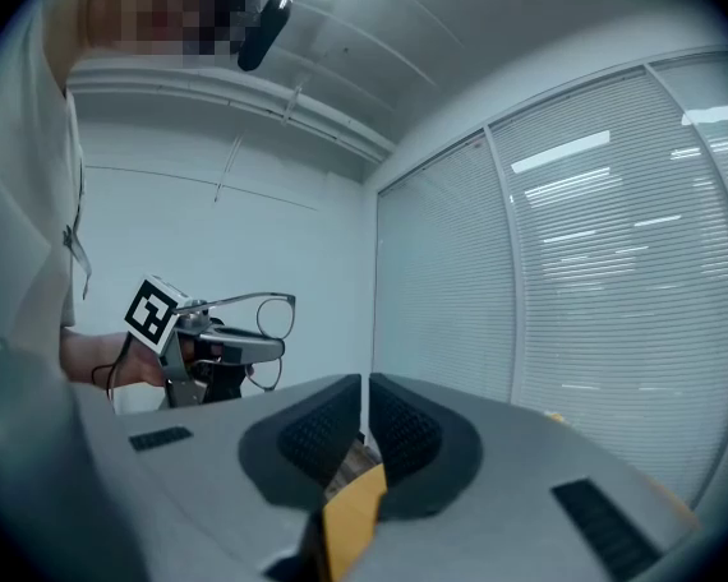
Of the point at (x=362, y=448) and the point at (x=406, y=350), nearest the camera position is the point at (x=406, y=350).
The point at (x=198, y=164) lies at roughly four feet from the camera.
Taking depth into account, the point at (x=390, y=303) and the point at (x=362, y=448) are five feet apart.
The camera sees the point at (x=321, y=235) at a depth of five feet.
